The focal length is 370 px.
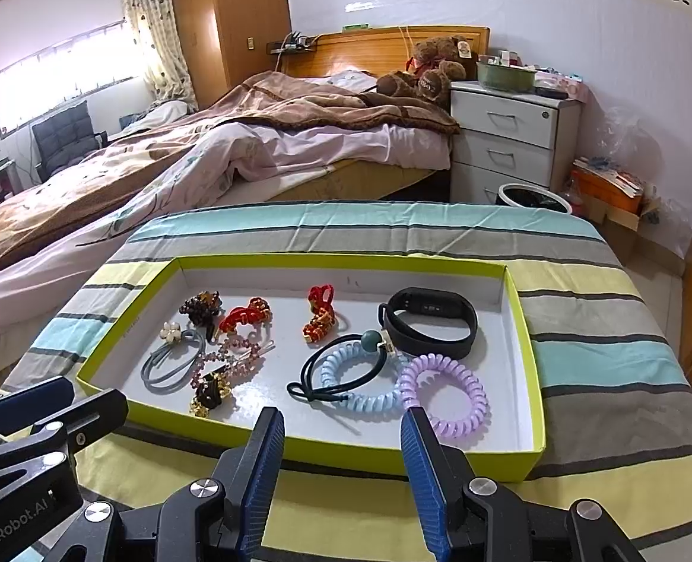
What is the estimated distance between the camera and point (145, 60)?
2121 millimetres

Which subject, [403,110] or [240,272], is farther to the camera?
[403,110]

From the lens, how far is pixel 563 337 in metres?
0.226

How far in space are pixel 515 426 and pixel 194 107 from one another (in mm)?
2899

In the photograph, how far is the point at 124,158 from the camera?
119.3cm

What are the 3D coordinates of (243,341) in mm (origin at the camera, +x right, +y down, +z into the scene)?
(-72, 42, 247)

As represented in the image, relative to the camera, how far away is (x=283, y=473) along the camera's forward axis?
168mm

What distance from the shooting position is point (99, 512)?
5.6cm

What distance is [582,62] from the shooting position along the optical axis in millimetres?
1051

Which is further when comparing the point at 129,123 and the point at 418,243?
the point at 129,123

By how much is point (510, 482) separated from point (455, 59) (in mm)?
1542

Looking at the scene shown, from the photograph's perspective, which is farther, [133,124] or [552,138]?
[133,124]

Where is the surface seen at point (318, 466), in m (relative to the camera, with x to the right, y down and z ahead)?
(-0.014, 0.095, 0.171)

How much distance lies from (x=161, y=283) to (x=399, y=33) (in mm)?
1836

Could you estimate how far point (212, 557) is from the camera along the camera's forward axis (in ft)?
0.182

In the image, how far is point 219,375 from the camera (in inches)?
8.38

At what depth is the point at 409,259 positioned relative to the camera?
0.264 m

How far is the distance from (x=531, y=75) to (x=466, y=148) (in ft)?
1.227

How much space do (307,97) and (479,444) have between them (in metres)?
1.398

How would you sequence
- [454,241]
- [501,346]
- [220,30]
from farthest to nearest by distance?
[220,30] > [454,241] > [501,346]

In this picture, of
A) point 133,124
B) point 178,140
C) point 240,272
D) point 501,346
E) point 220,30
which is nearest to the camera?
point 501,346

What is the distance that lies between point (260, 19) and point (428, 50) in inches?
54.30

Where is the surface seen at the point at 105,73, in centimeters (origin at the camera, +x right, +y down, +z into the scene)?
(-180.3, -167.9, 202.5)
